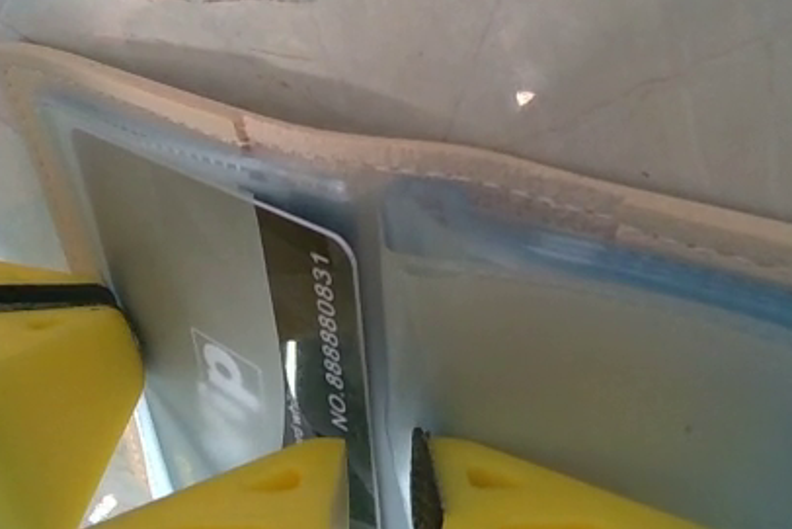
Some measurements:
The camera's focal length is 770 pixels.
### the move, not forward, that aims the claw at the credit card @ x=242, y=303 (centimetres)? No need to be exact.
Go 2 cm to the left and 2 cm up.

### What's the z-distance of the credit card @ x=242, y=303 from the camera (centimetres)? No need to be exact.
Its depth is about 10 cm.

